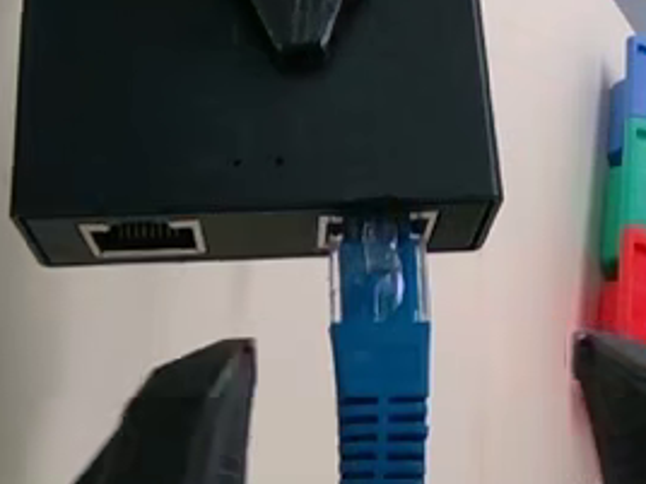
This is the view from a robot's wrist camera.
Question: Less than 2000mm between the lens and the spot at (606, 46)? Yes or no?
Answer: Yes

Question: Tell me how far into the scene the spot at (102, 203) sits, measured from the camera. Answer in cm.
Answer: 12.5cm

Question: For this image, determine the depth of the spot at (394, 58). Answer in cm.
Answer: 13.4cm

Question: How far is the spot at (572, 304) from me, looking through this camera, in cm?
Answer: 49.4cm

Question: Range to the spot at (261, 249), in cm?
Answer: 13.4cm

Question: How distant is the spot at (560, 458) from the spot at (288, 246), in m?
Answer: 0.327m

